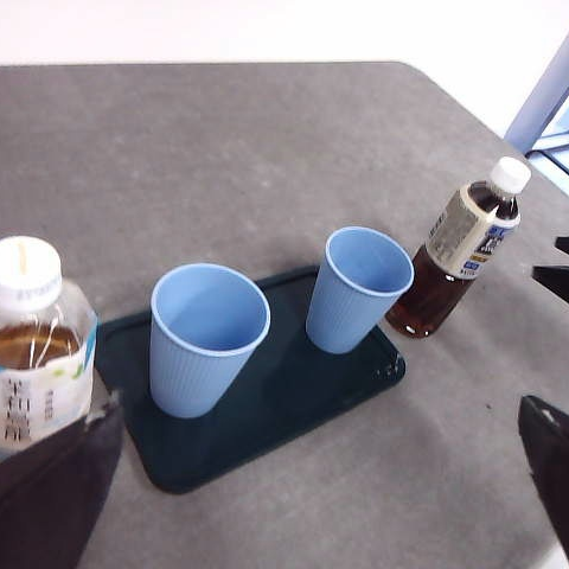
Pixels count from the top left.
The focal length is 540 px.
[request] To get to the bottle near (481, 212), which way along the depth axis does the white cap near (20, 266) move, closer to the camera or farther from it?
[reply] farther
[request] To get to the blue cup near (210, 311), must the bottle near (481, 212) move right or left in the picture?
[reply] left
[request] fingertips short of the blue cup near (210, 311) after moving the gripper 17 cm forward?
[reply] Yes.
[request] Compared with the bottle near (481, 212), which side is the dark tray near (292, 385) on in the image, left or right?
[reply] left
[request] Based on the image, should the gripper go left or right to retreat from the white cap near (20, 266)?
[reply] right
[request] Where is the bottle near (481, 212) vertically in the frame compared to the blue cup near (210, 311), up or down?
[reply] up
